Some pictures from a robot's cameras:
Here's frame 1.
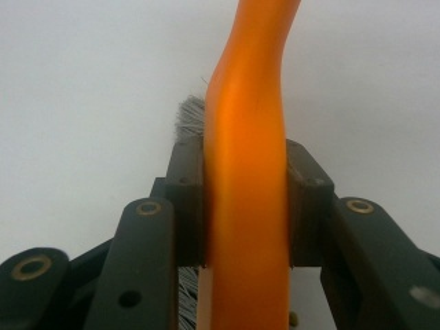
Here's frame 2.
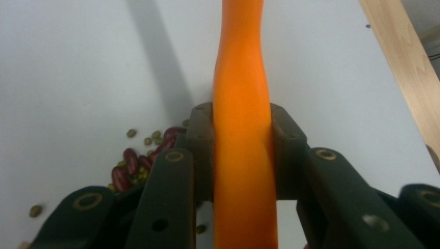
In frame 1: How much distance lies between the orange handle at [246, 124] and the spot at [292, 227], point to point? About 0.030 meters
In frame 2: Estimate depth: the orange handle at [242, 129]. About 0.072 meters
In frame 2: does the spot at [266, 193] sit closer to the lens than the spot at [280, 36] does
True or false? True
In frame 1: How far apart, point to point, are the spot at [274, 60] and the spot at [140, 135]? About 0.094 meters
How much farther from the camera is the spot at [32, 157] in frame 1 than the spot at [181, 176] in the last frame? 0.104 meters
